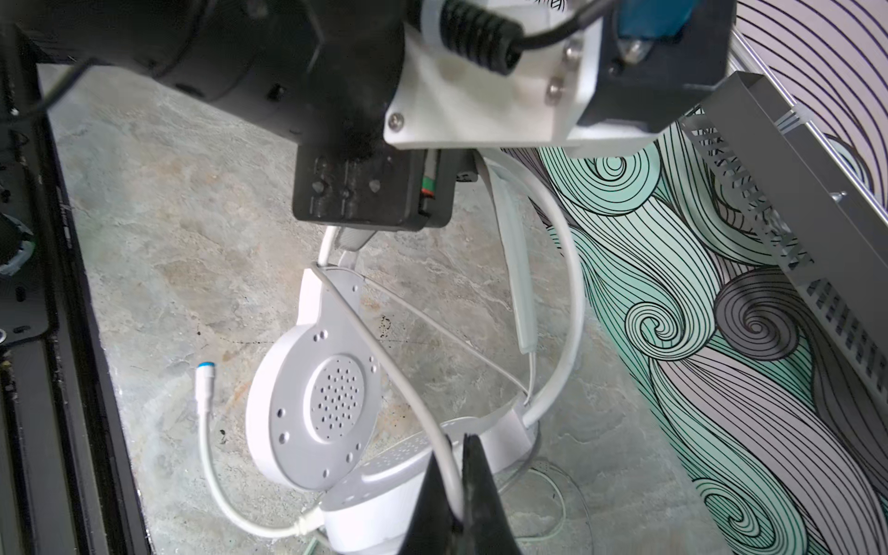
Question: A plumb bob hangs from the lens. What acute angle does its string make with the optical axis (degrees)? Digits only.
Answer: 34

